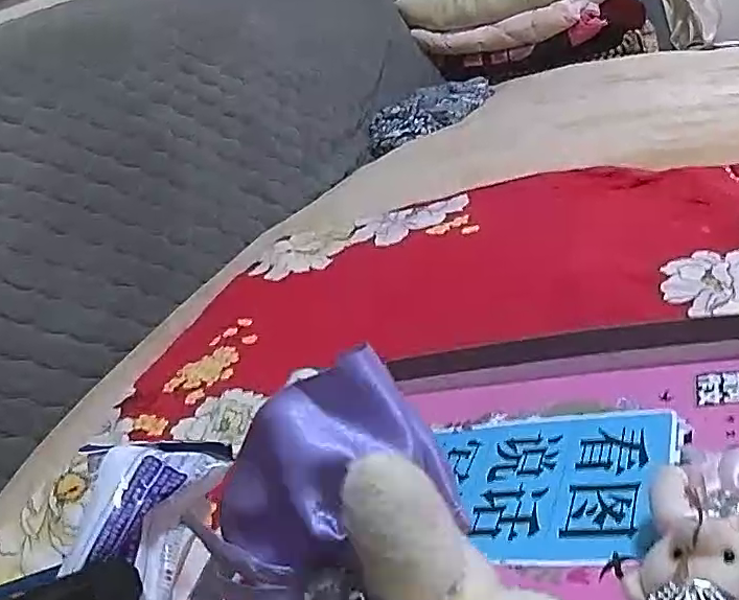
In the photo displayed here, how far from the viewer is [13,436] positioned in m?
0.678

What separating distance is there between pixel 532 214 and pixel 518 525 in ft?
1.351

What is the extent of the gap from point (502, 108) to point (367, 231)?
2.478ft

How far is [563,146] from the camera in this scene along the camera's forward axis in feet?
3.004

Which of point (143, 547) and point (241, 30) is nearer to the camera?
point (143, 547)

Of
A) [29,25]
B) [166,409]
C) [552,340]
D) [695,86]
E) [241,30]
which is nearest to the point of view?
[552,340]

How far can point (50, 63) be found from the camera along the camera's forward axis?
869 mm

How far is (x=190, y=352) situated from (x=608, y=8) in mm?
1954

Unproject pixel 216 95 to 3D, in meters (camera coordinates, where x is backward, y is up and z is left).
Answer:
(-1.136, 0.392, 0.285)

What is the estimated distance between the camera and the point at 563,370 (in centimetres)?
40.4

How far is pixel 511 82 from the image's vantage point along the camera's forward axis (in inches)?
67.85

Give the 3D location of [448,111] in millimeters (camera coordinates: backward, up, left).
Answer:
(-1476, 455, -170)

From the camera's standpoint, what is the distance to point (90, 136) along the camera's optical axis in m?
0.897

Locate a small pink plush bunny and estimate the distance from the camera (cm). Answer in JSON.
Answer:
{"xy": [712, 550], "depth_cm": 18.9}

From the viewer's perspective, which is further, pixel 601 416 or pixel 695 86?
pixel 695 86

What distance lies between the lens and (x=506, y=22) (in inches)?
69.44

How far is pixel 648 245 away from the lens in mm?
513

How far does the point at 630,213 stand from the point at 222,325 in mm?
445

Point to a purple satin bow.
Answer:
(325, 477)
